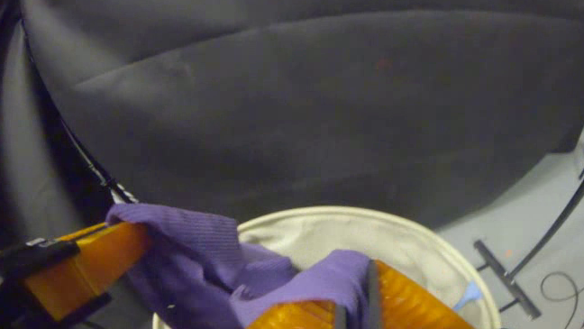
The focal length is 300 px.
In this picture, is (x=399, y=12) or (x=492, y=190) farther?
(x=492, y=190)

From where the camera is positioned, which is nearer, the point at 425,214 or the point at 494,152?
the point at 494,152

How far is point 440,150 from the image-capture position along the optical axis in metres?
0.56

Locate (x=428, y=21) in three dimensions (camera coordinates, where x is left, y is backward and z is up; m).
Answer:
(-0.211, -0.374, 0.266)

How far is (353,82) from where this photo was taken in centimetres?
46.4

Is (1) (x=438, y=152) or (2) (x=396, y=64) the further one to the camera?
(1) (x=438, y=152)

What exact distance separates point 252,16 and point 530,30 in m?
0.51

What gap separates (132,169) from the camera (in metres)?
0.58

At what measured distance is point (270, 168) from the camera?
60.1 cm

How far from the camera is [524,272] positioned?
2.153 ft

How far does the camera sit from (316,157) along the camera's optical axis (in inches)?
22.87

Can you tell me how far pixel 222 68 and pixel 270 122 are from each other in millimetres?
142

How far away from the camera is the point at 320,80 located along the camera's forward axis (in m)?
0.47

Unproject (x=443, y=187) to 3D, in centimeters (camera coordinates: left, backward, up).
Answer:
(-38.4, -65.9, -7.3)

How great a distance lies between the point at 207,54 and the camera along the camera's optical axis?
0.44m

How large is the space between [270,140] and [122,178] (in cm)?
38.0

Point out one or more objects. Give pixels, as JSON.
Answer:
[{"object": "round cream hamper", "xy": [404, 227]}]

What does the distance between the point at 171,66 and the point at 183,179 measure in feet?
0.92
